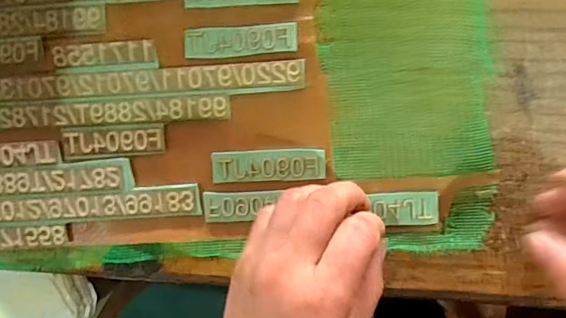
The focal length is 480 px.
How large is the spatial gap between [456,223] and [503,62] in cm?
10.4

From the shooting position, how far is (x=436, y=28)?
28.5cm

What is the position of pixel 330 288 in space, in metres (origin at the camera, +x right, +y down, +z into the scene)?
(0.022, 0.060, 0.220)

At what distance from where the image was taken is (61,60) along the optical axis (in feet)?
1.00

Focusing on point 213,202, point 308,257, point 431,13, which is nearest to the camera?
point 308,257

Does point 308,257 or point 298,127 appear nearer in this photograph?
point 308,257

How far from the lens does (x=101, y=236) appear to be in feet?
1.06

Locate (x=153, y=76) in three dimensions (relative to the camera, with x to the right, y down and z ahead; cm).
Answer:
(-8.3, -5.3, 30.5)

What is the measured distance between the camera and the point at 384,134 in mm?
302

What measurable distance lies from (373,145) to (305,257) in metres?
0.10

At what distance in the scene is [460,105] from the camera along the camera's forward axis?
292mm

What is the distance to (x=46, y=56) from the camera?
0.31m

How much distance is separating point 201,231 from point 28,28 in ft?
0.57

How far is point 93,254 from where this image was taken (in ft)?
1.08

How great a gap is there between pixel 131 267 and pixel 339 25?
21.3cm

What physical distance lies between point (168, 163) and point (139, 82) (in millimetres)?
56

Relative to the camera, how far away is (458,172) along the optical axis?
29.9 cm

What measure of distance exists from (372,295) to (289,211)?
0.212 ft

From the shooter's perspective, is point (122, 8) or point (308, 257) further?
point (122, 8)

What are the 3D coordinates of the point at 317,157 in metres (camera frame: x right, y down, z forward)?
(0.022, -0.001, 0.303)

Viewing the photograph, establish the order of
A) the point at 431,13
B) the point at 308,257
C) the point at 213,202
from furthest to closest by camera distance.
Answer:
1. the point at 213,202
2. the point at 431,13
3. the point at 308,257

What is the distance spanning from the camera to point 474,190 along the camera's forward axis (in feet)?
0.99

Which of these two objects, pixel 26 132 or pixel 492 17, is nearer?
pixel 492 17
